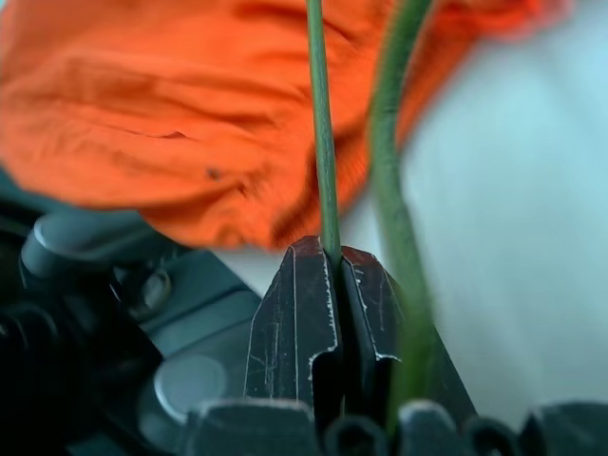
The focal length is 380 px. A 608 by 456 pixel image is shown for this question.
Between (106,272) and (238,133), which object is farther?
(106,272)

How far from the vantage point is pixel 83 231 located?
1.385 ft

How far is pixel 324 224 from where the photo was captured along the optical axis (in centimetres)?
8.2

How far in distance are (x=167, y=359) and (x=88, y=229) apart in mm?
174

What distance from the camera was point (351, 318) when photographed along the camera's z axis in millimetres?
66

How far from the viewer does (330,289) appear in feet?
0.22

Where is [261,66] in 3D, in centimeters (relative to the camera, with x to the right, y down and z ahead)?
(-2.1, -8.6, 20.6)

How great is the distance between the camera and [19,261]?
42.2cm

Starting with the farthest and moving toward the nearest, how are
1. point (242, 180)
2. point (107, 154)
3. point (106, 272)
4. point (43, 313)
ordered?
point (106, 272)
point (43, 313)
point (107, 154)
point (242, 180)

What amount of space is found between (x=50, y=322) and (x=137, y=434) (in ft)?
0.42

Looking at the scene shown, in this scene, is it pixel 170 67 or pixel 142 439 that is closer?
pixel 170 67

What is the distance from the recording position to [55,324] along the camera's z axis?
32.8cm

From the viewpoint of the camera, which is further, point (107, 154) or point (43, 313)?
point (43, 313)

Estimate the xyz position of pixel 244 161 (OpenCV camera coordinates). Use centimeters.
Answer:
(-2.8, -3.1, 18.6)

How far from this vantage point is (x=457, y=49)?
17.6 centimetres

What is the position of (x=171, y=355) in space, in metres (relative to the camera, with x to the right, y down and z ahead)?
(-0.135, 0.137, 0.390)

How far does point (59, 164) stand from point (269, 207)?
0.570 ft

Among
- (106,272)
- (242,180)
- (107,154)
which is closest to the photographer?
(242,180)

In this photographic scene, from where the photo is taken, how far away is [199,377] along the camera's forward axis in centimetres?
35.3

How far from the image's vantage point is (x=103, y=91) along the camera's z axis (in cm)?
24.5

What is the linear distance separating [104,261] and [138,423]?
0.607ft

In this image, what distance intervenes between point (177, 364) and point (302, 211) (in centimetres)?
28.3

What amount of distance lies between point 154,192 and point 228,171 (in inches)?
1.92
